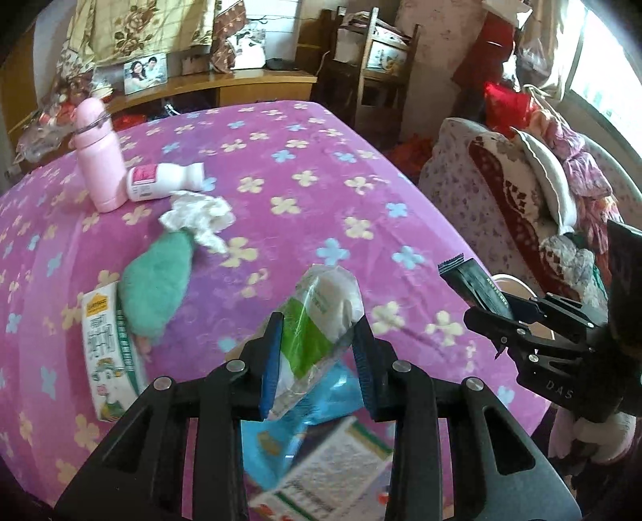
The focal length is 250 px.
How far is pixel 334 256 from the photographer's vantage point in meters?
0.27

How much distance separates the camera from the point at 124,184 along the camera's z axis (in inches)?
10.02

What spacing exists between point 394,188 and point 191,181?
311mm

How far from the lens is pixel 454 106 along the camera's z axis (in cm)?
122.6

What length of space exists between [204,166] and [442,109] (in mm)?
1615

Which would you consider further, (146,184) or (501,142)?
(501,142)

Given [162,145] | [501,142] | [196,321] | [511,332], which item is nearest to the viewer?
[511,332]

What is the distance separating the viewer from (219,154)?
37.1cm

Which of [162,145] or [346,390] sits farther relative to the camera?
[162,145]

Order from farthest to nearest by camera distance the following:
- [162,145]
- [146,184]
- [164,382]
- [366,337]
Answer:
[162,145] → [146,184] → [366,337] → [164,382]

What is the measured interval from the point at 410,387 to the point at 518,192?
2.787 ft

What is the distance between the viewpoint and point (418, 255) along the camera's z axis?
29.5cm

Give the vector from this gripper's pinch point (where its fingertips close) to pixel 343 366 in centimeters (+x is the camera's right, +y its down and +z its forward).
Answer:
(2.0, 4.5, 4.6)

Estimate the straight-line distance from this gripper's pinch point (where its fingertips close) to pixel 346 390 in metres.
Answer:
0.07

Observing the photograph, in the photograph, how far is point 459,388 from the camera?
6.6cm

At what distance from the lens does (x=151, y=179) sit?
25.1cm

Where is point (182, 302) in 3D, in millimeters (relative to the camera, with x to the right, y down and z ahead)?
(-128, 38, 208)

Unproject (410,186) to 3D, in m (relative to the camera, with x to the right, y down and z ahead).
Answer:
(0.163, -0.133, 0.400)

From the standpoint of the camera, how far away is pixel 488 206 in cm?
69.7

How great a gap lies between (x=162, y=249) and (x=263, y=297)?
0.347ft

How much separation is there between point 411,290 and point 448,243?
0.12 m

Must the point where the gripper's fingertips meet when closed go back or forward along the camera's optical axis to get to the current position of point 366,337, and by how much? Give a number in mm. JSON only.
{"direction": "back", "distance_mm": 35}

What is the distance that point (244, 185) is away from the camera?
1.068ft

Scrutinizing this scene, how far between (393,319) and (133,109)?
1.48 meters

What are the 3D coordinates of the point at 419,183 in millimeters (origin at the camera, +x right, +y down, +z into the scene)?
(471, -365, 1036)

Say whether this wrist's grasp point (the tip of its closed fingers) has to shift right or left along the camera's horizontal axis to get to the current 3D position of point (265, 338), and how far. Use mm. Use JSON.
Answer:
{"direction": "left", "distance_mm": 20}
